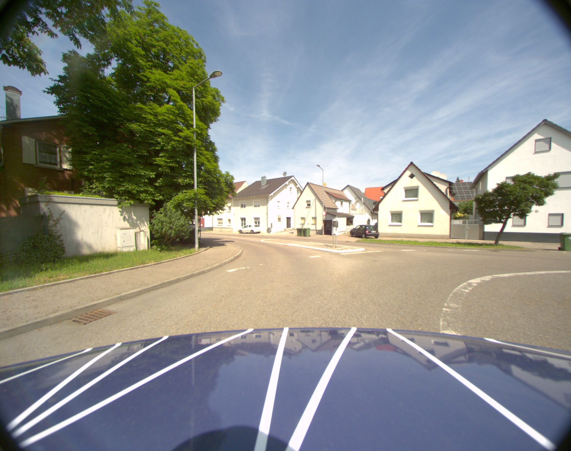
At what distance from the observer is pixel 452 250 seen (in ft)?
42.9

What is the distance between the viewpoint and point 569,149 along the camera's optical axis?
1427 cm

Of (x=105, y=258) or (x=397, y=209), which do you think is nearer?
(x=105, y=258)

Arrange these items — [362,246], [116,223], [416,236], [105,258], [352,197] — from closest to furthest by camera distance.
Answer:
1. [105,258]
2. [116,223]
3. [362,246]
4. [416,236]
5. [352,197]

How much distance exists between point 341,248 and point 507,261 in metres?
7.72

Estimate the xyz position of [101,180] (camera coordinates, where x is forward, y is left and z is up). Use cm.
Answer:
(888, 821, 209)

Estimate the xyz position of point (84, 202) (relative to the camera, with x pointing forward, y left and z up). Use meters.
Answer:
(8.19, 8.26, 1.05)

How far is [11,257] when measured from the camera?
585cm

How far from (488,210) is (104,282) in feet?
63.6

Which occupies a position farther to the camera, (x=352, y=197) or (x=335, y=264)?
(x=352, y=197)

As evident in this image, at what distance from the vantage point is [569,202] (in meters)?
14.4

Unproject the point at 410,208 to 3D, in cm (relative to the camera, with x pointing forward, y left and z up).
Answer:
(2017, -1249, 189)

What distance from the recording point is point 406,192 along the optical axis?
2065 cm

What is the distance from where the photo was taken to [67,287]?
482 centimetres

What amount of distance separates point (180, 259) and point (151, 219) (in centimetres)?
229

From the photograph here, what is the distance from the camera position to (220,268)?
7423 mm

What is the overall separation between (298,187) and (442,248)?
27440 millimetres

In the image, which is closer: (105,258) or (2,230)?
(2,230)

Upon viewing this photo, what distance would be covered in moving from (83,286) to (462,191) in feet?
208

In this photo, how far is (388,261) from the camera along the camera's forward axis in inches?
365

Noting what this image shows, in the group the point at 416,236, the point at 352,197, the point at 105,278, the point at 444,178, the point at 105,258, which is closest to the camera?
the point at 105,278

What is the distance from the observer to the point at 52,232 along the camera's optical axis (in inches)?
294

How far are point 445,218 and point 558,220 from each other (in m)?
6.49
